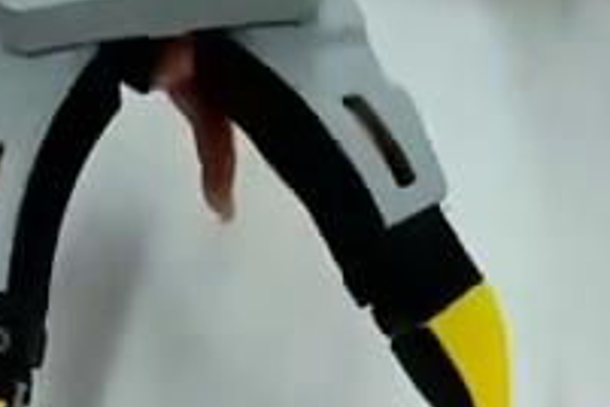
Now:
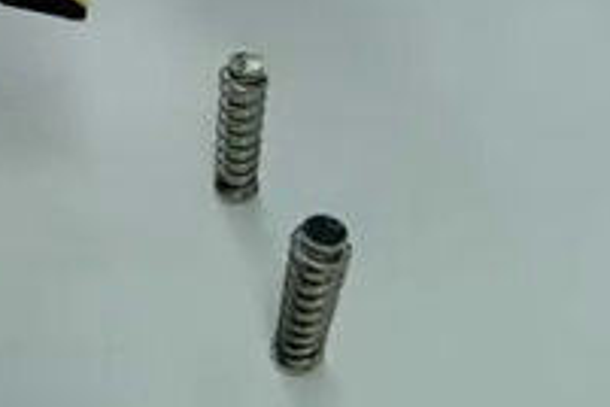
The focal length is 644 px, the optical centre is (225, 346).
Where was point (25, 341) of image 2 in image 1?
out of view
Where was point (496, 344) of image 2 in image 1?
out of view
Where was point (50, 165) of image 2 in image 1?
[388, 387]
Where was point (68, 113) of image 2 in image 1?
hidden
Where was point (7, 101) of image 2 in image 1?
hidden
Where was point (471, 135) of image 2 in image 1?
out of view
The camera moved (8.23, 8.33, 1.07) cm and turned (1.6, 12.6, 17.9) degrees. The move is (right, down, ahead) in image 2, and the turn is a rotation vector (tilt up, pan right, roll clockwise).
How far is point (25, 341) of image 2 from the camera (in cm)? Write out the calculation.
Same point in image 1: out of view, so can't triangulate
Estimated depth ≈ 20.1 cm
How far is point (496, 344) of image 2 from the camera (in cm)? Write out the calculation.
Same point in image 1: out of view, so can't triangulate
Estimated depth ≈ 20.9 cm
